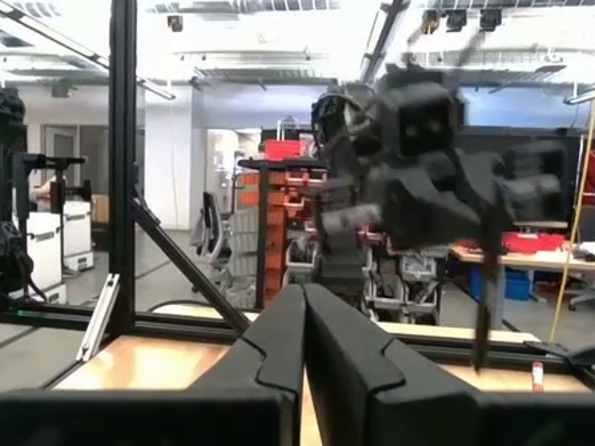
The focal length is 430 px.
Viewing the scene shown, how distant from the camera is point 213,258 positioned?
11.291 ft

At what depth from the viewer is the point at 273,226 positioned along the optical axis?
105.05 inches

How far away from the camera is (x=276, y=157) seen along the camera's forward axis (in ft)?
8.82

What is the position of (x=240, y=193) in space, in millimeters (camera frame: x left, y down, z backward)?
(388, -195, -2852)

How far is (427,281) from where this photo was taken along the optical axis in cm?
226.9

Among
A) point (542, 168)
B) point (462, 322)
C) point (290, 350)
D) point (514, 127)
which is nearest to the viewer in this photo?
point (290, 350)

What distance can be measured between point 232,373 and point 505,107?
17.049 feet

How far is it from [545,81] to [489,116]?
62.7cm

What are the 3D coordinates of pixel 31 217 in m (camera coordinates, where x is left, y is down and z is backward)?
(1.999, -0.041, -3.041)

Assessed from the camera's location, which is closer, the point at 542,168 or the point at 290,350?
the point at 290,350

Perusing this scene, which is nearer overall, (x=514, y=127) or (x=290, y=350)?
(x=290, y=350)

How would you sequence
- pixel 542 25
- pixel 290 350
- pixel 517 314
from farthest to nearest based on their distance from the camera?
pixel 542 25
pixel 517 314
pixel 290 350

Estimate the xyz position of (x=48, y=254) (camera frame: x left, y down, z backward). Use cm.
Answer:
(194.4, 24.9, -317.5)

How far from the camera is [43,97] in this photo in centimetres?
437.5

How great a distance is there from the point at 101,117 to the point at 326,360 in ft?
16.82

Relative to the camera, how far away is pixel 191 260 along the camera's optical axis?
71.0 cm

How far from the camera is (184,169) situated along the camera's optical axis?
15.424 ft

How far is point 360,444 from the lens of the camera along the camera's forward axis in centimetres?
6.4

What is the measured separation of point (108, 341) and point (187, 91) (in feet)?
14.39

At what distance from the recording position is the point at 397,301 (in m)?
2.27

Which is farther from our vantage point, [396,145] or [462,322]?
[462,322]

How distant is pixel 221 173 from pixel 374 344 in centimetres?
478.0

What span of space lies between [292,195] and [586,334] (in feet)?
7.85
